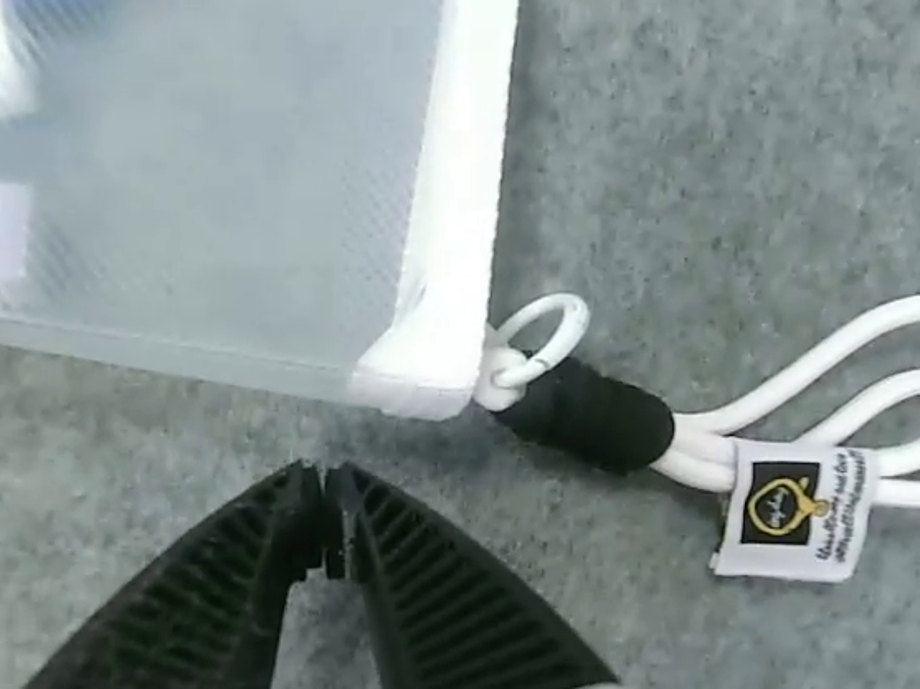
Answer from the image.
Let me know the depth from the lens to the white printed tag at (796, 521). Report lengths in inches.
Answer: Approximately 5.8 in.
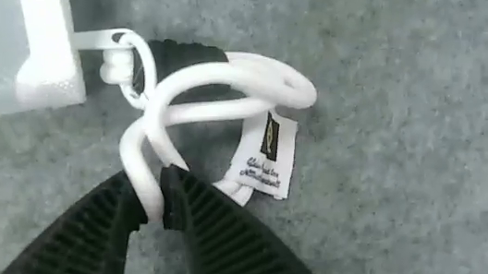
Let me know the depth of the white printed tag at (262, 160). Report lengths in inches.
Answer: Approximately 5.5 in.
